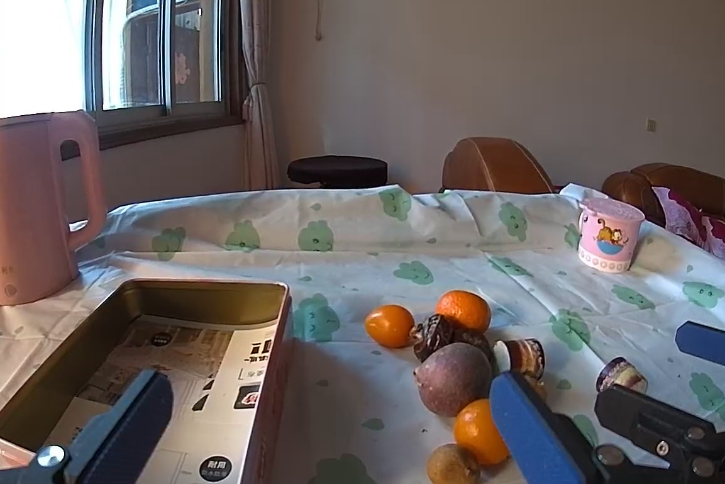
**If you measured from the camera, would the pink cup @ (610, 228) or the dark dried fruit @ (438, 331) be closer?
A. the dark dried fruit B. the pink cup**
A

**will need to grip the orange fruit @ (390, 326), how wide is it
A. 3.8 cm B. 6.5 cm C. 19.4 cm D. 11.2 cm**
A

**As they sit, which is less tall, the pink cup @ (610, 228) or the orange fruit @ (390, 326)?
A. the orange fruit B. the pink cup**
A

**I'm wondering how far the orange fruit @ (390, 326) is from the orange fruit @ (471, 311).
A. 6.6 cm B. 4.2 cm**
A

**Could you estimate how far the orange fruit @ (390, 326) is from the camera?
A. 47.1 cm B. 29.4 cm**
B

